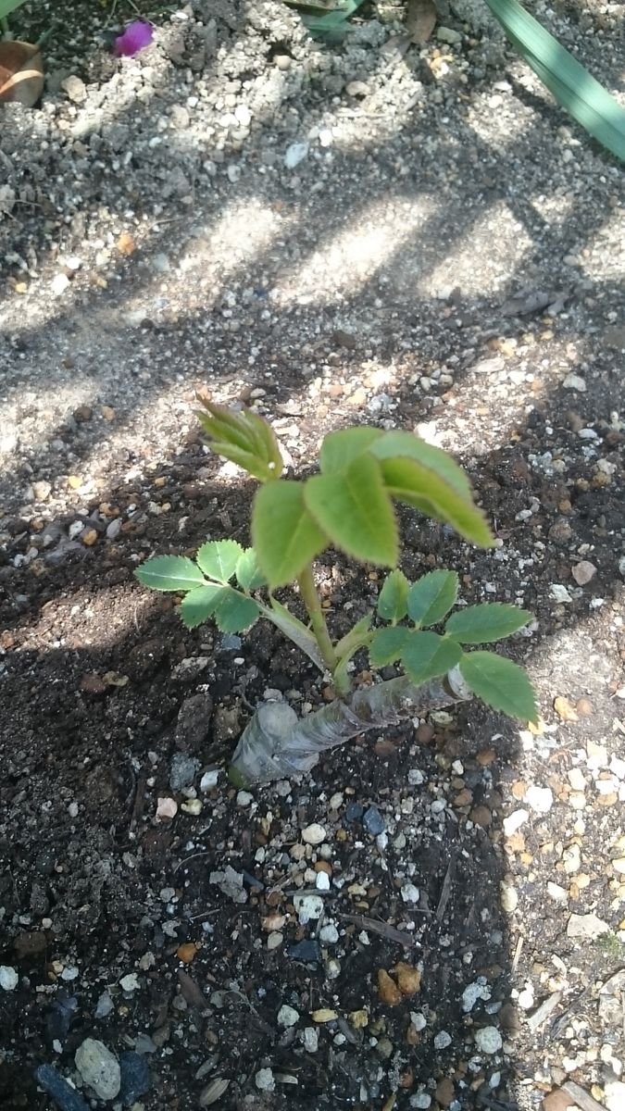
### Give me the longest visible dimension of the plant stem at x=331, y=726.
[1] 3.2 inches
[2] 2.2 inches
[2] 2.2 inches

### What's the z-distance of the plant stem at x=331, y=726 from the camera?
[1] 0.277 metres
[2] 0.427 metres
[1] 0.277 metres

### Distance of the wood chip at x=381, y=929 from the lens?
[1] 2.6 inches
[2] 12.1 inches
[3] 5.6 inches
[2] 12.1 inches

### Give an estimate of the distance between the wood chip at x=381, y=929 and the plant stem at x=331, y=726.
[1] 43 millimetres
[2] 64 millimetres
[2] 64 millimetres

